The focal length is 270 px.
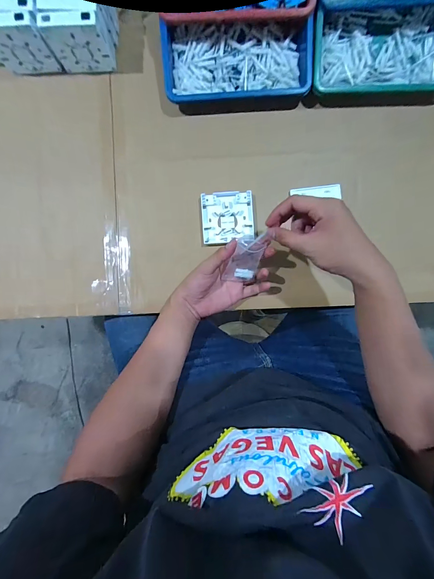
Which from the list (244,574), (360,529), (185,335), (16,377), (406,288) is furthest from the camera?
(16,377)

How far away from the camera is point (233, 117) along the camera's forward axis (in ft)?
1.609

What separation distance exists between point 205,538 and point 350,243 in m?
0.310

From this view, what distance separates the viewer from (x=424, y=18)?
1.410 feet

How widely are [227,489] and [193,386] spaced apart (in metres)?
0.189

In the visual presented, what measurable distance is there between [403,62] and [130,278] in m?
0.578

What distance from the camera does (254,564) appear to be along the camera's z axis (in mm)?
183

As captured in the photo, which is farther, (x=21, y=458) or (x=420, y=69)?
(x=21, y=458)

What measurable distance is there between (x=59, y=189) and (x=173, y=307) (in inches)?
12.02

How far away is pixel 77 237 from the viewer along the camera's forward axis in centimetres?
50.1

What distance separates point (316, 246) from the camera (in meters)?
0.331

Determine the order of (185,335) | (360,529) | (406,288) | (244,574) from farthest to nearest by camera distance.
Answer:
1. (406,288)
2. (185,335)
3. (360,529)
4. (244,574)

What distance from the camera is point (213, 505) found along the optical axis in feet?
0.700

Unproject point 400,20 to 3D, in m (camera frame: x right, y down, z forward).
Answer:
(0.291, -0.426, 0.432)

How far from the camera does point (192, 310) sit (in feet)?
1.406

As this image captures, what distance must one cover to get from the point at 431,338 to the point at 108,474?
1.488 m

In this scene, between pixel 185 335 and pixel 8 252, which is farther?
pixel 8 252

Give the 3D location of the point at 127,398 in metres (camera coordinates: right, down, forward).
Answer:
(-0.118, 0.143, 0.358)

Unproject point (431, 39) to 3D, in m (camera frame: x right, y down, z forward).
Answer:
(0.343, -0.399, 0.435)

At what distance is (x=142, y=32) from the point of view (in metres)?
0.470

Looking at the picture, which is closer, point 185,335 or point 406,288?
point 185,335

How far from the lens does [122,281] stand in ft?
1.568

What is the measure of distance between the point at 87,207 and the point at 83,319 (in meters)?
0.806
